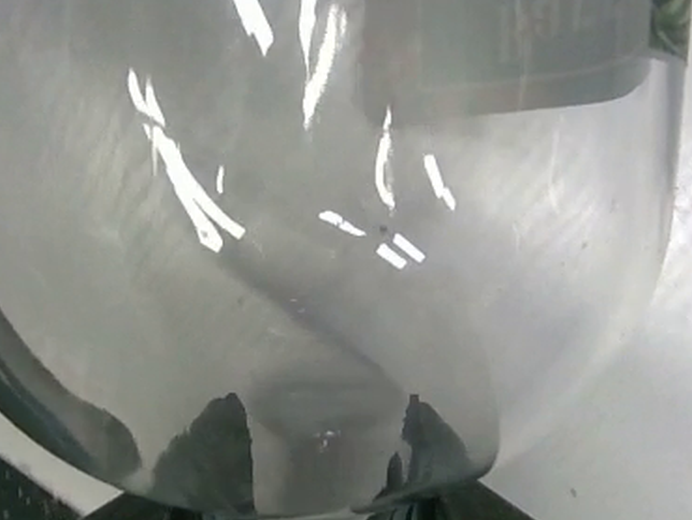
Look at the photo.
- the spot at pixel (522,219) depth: 14.8cm
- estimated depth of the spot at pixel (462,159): 14.6cm
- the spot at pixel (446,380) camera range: 15.3cm
